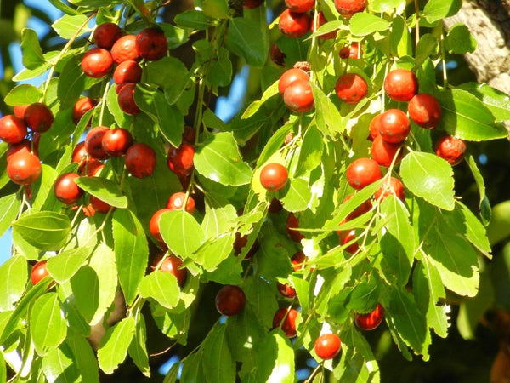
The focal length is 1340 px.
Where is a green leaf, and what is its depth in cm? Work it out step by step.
Pixel: (129, 252)
Opposite edges: (126, 209), (132, 302)
Size in pixels = sqrt((132 - 126)^2 + (302 - 209)^2) = 93 px
Physical size: about 5.2 cm
Distance from the camera = focal length * physical size / size in pixels = 1340 * 5.2 / 93 = 74.9 cm
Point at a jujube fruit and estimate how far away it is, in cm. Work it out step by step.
Pixel: (363, 173)
Opposite edges: (347, 180), (378, 166)
Size in pixels = sqrt((378 - 347)^2 + (180 - 166)^2) = 34 px
Physical size: about 1.8 cm
Distance from the camera = focal length * physical size / size in pixels = 1340 * 1.8 / 34 = 70.9 cm
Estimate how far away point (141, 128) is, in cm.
80.9
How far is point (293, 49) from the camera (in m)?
0.865
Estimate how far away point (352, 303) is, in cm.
70.1
